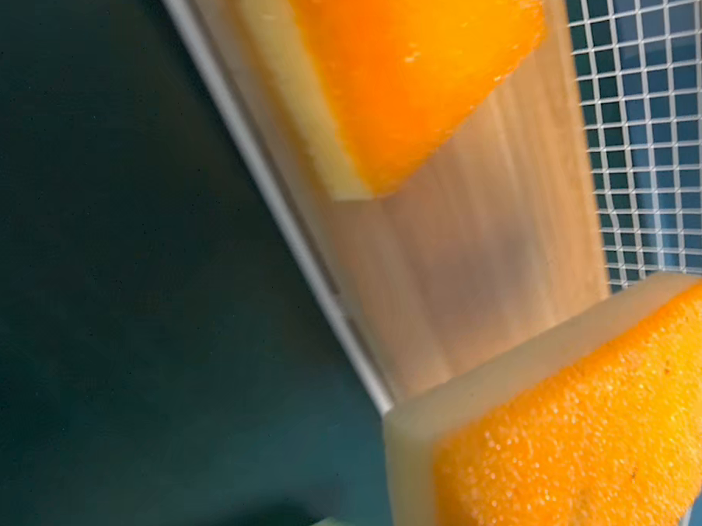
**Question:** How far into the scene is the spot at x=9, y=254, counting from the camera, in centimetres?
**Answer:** 11.5 cm.

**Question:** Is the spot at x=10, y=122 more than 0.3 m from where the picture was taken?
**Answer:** No.

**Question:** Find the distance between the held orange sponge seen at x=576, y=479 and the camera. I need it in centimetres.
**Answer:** 9.4 cm.

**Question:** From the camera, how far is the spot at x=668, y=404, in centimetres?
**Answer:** 11.1 cm.

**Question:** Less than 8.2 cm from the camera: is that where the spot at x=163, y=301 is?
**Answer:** No.

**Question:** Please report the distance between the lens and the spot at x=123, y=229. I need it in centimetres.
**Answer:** 12.7 cm.

